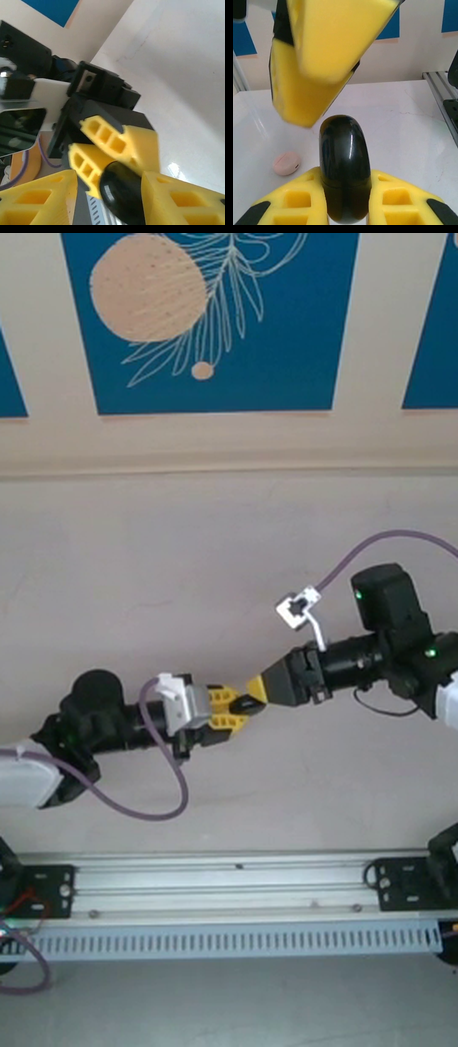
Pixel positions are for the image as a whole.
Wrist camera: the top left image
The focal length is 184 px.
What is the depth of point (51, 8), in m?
0.592
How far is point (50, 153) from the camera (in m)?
0.175
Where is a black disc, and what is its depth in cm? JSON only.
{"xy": [124, 199], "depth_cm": 8.6}
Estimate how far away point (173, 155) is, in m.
0.301
